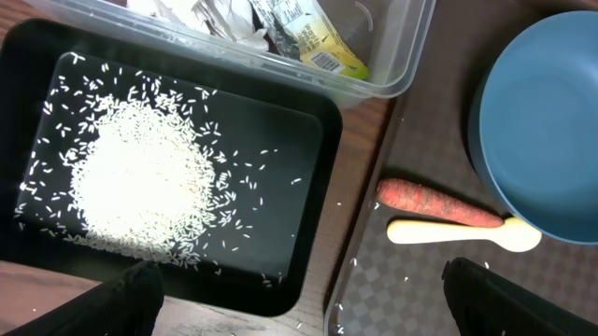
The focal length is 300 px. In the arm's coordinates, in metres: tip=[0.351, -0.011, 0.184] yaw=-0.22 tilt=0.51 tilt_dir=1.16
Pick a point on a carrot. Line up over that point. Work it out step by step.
Carrot: at (404, 195)
Where the gripper would land: (279, 212)
Error right in the image ≈ 0.110 m
Error up in the image ≈ 0.017 m
Image right, in the arm's axes = (cos(yaw), sin(yaw)) = (cos(-0.22), sin(-0.22)) = (0.976, -0.218)
Image up, in the arm's axes = (-sin(yaw), cos(yaw)) = (0.218, 0.976)
Move = error right · image right + error up · image up = 0.110 · (0.976, -0.218) + 0.017 · (0.218, 0.976) = (0.111, -0.007) m
Goal = tip + move = (0.351, -0.011) + (0.111, -0.007) = (0.462, -0.018) m
Length of the move = √(0.111² + (-0.007)²) = 0.111 m
Already lined up (within 0.02 m)? 0.111 ≥ 0.02, so no
